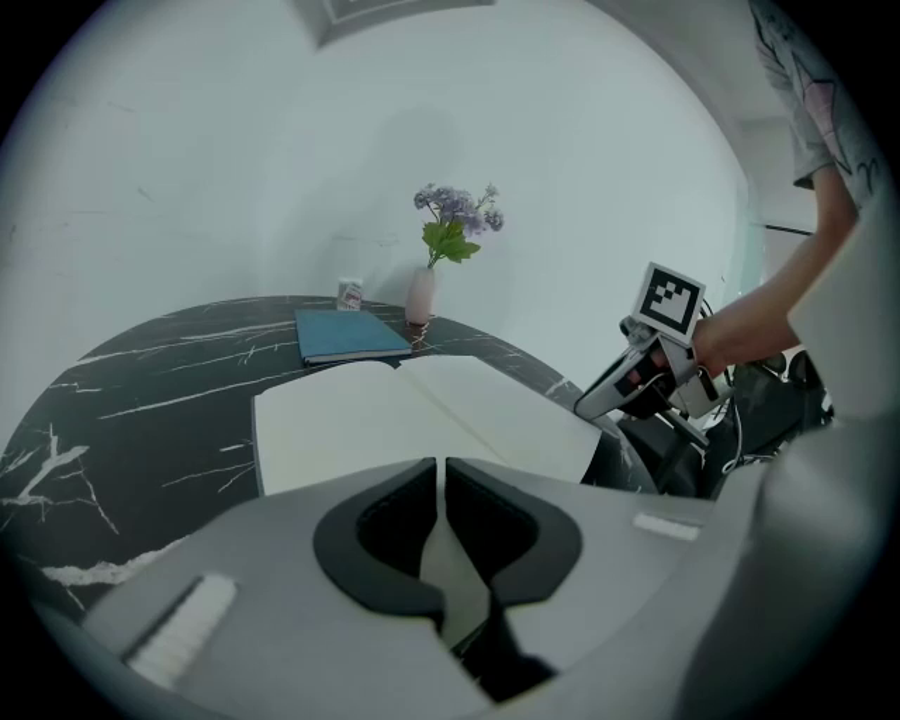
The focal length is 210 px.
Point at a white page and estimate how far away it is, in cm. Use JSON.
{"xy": [536, 436], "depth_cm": 18.9}
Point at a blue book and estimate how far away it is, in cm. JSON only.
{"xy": [332, 336], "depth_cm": 28.9}
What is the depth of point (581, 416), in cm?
23.4
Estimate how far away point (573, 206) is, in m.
0.53
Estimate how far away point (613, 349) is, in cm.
72.4
